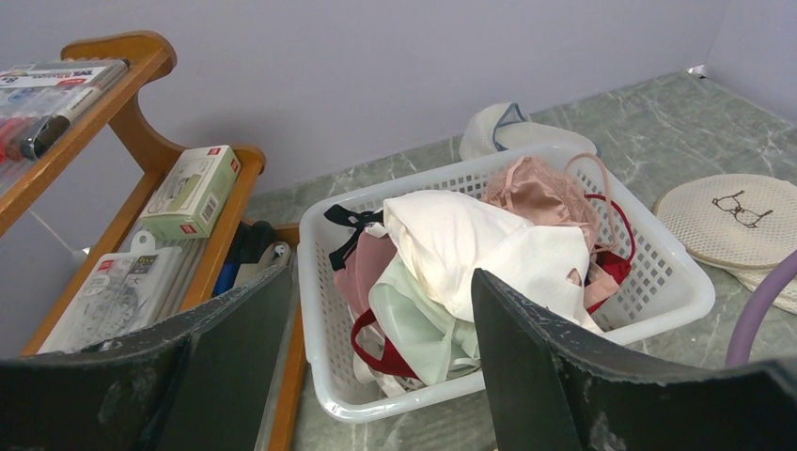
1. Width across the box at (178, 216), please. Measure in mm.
64 mm
